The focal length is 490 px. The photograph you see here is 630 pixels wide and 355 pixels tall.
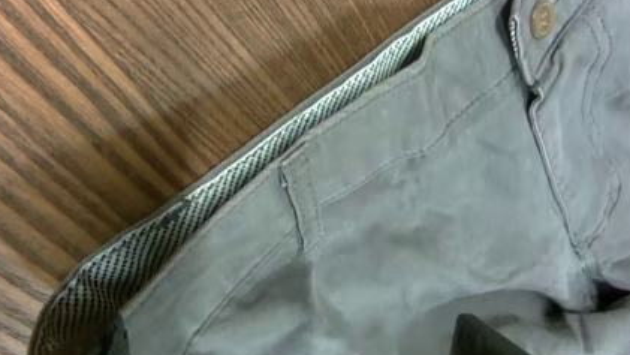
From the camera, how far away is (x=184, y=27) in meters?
0.12

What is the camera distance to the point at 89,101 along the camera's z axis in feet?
0.38

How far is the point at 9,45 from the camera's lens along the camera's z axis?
0.10 meters

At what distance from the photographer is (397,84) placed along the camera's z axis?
0.17 meters

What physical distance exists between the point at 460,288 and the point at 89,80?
19.3 centimetres

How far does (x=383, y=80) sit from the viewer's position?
6.50 inches

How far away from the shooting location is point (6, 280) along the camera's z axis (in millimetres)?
120

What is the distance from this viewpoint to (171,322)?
14.4 centimetres

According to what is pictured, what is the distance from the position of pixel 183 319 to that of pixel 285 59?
84 mm

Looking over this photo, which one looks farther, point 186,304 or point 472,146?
point 472,146

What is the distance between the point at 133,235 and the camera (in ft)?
0.44

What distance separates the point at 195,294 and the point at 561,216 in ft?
0.72

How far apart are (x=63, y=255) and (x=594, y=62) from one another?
0.809ft

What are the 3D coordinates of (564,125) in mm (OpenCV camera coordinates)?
(123, -26, 244)

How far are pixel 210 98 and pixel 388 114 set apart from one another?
0.07 meters

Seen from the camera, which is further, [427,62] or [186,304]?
[427,62]

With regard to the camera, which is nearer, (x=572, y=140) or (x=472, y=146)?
(x=472, y=146)

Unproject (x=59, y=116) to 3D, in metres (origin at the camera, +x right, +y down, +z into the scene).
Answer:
(-0.061, -0.015, 0.112)

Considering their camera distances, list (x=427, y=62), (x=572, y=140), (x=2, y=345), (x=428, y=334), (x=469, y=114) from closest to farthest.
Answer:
(x=2, y=345)
(x=427, y=62)
(x=469, y=114)
(x=428, y=334)
(x=572, y=140)

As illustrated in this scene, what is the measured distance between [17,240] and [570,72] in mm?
232

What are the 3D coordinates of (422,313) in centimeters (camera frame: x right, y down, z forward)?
(4.9, 6.3, 22.8)

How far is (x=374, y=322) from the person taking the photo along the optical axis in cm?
20.7

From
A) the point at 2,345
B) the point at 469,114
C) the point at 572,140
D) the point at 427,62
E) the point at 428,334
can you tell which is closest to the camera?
the point at 2,345
